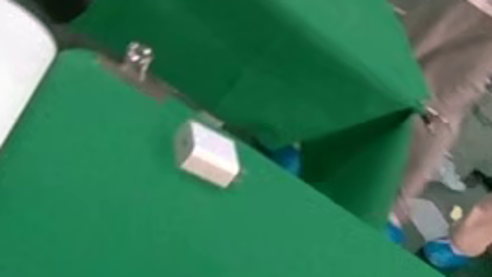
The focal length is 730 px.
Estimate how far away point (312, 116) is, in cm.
129.2
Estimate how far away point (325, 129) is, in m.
1.32
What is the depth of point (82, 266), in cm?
49.6
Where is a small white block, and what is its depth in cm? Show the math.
Location: (207, 155)
Edges: (177, 138), (240, 170)
Apparent size = √((240 - 177)² + (170 - 138)²) = 71 px
Real size ≈ 6.4 cm
Distance = focal length × real size / apparent size = 730 × 6.4 / 71 = 65.8 cm
